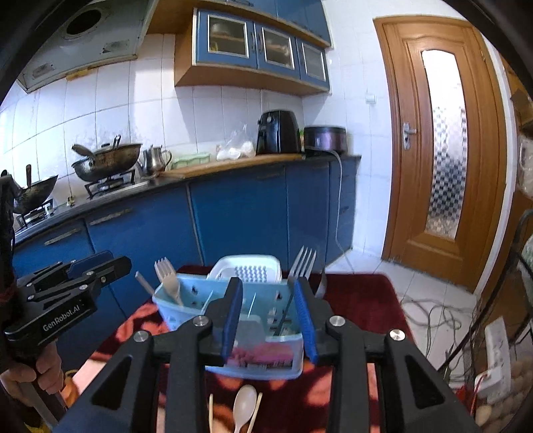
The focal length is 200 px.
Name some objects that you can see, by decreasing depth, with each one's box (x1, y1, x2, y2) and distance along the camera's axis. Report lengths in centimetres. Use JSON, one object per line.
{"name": "wooden door", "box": [285, 161, 332, 272], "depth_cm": 109.8}
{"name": "black air fryer", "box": [257, 110, 301, 155], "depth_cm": 106.5}
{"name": "metal kettle", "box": [137, 146, 173, 176], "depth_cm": 87.1}
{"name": "metal wok", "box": [72, 135, 142, 182], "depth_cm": 54.1}
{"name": "white plastic basket", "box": [207, 255, 282, 283], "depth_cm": 41.4}
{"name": "beige plastic fork", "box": [154, 257, 184, 306], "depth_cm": 26.0}
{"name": "metal fork", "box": [274, 246, 317, 336], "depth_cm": 24.5}
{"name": "light blue plastic basket", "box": [152, 274, 303, 380], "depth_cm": 21.9}

